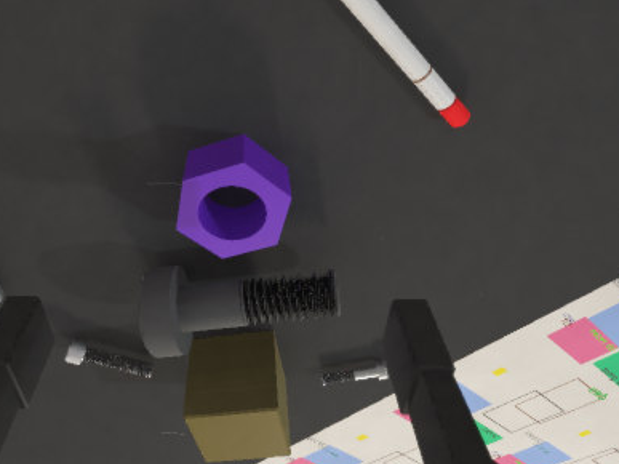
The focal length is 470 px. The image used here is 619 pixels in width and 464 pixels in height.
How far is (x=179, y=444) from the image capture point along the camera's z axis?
31.0 centimetres

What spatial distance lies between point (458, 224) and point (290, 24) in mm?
111

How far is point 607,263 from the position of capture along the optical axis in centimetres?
23.3

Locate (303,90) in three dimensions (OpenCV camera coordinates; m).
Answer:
(-0.003, -0.049, 0.161)

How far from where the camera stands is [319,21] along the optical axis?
147 mm

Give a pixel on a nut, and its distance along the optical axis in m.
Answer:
(240, 221), 0.183 m

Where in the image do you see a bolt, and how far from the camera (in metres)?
(221,304), 0.190 metres

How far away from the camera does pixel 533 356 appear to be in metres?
0.274

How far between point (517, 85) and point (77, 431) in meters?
0.308

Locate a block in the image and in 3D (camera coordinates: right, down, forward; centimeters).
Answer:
(237, 397), at (-3.4, 7.4, 21.5)

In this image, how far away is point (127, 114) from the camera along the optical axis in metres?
0.158

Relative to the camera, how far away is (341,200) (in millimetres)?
194

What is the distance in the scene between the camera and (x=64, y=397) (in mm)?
267

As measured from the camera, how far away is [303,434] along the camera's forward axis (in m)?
0.312

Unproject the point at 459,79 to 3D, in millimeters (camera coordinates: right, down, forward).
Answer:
(50, -52, 166)
